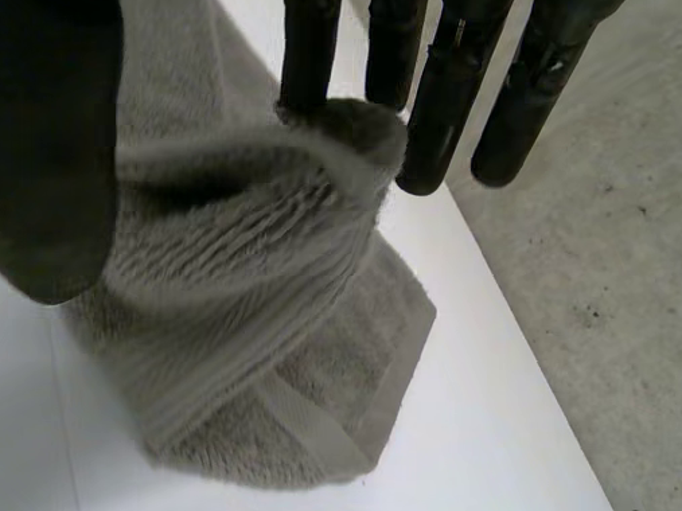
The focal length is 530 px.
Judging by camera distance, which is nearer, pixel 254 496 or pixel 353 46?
pixel 254 496

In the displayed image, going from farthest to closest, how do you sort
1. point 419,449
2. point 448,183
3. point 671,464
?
point 448,183, point 671,464, point 419,449

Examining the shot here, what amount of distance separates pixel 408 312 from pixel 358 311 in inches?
2.69

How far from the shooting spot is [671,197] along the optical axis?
549mm

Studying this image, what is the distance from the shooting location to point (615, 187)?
22.77 inches

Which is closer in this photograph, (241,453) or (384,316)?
(241,453)

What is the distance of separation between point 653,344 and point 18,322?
22.40 inches

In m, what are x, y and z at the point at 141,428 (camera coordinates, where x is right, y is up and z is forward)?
(-0.068, -0.059, 0.176)

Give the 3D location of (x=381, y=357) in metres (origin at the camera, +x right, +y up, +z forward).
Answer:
(0.024, -0.061, 0.320)

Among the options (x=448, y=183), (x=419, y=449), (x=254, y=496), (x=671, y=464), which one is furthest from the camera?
(x=448, y=183)

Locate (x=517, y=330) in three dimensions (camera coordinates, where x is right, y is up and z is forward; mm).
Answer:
(195, -83, 603)

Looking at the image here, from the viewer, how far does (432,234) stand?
0.541 metres

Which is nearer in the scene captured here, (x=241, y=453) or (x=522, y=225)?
(x=241, y=453)

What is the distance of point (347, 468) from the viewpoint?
246 millimetres

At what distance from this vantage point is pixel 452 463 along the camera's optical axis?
1.094 ft

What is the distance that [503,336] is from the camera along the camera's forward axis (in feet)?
1.825

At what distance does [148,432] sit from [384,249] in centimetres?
24.8

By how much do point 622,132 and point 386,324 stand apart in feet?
1.299

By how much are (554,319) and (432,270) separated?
0.650 feet

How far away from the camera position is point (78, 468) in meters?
0.154

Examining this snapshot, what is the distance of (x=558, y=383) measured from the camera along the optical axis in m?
0.591

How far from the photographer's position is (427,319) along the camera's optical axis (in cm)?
40.5

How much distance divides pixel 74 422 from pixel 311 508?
0.106m
